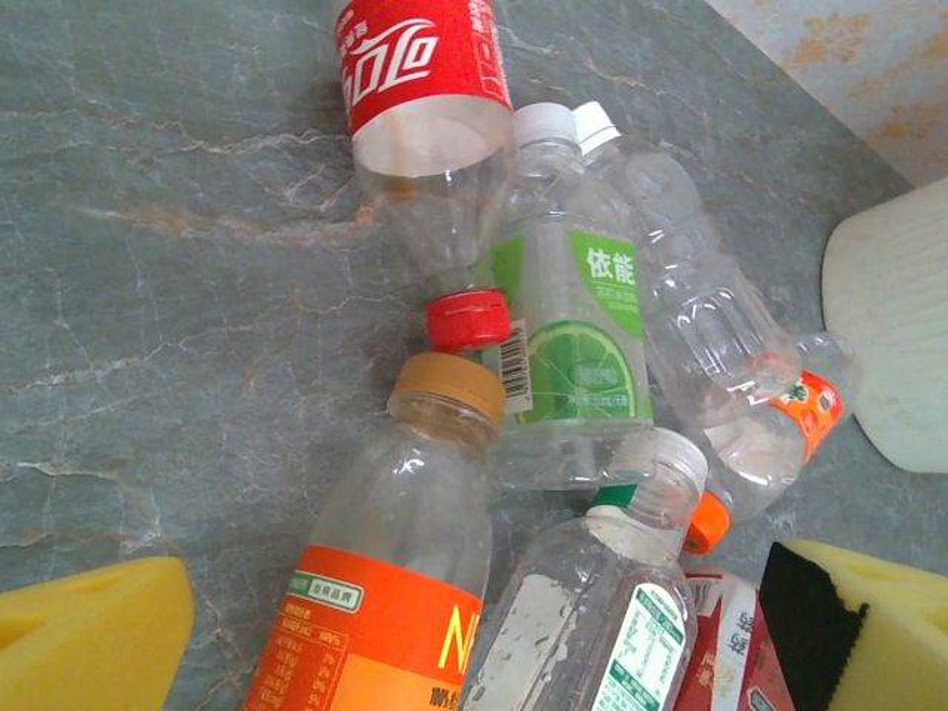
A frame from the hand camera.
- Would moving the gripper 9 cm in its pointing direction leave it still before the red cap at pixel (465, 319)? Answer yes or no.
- Yes
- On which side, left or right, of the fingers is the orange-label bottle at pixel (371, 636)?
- Left
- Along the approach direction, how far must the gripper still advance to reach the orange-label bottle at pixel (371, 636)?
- 32 mm
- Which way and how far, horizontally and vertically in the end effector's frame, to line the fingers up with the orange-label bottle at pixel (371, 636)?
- Left 26 mm / down 55 mm
